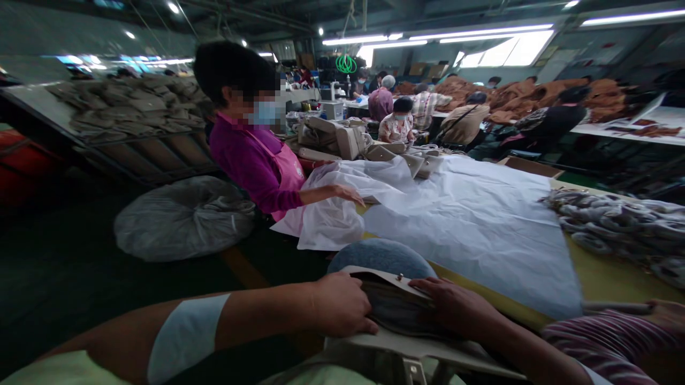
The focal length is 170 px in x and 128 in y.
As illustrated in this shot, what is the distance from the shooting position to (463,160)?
4.043 feet

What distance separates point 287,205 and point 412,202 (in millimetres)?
576

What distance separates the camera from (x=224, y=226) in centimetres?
144.1

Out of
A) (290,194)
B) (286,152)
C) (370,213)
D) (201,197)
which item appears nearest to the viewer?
(290,194)

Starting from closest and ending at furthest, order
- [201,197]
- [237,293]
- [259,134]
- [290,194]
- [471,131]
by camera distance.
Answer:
1. [237,293]
2. [290,194]
3. [259,134]
4. [201,197]
5. [471,131]

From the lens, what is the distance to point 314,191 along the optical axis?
0.554 m

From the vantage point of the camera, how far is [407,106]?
1.598 metres

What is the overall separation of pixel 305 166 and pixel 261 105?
40.8 centimetres

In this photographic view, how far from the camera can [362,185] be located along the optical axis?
744 mm

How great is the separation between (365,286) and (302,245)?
395 millimetres

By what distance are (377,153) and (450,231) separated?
2.207ft

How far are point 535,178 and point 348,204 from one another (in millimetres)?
1334

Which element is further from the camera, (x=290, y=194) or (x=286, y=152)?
(x=286, y=152)

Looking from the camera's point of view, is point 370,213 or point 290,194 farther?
point 370,213

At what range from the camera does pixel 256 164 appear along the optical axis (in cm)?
52.7

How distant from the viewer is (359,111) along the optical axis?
3.661m

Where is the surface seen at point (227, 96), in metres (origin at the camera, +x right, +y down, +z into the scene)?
(-0.329, -0.354, 0.472)

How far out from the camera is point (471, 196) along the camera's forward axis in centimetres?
92.4

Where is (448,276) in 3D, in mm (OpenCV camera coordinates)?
(368, 399, 587)

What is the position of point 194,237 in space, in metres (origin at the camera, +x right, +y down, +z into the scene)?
(-1.261, 0.518, 1.406)

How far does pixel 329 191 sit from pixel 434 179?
79.6cm

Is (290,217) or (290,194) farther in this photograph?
(290,217)

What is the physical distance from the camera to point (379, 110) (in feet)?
8.023
